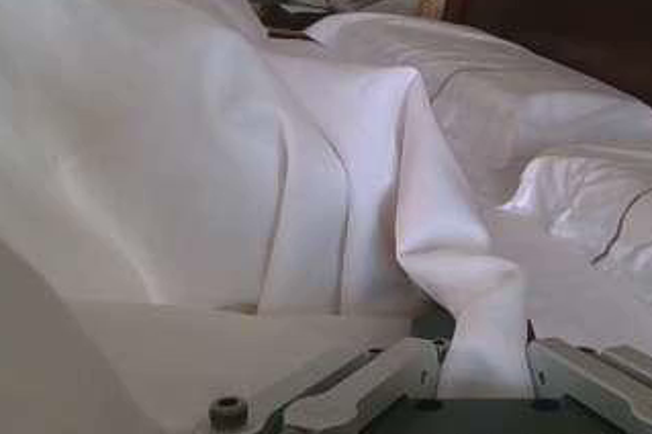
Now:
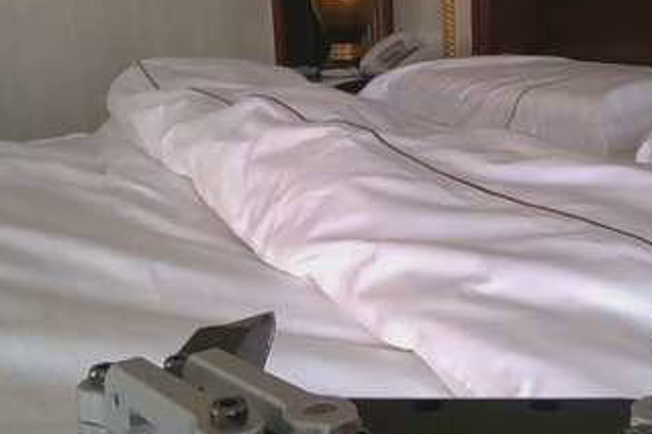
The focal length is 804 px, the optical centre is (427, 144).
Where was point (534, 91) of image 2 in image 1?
[467, 73]
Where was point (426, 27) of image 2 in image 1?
out of view
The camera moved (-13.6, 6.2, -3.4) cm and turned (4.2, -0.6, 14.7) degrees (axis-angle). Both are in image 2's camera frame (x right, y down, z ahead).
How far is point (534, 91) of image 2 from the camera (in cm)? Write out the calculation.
In image 1: (467, 73)
Lens distortion: small
Without the rotation = (467, 73) rotated by (-4.2, 0.6, -14.7) degrees = (463, 123)
Parallax in x = 463 - 534 = -71 px
Pixels from centre = 463 - 427 = 36 px
Depth = (focal length * move right - pixels from centre * move ahead) / parallax = (804 * (-13.6) - 36 * (-3.4)) / (-71) = (-10934.4 - (-122.4)) / (-71) = -10812 / (-71) = 152.3 cm
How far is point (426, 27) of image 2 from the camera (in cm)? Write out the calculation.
In image 1: out of view, so can't triangulate
Depth by eye: about 255.7 cm
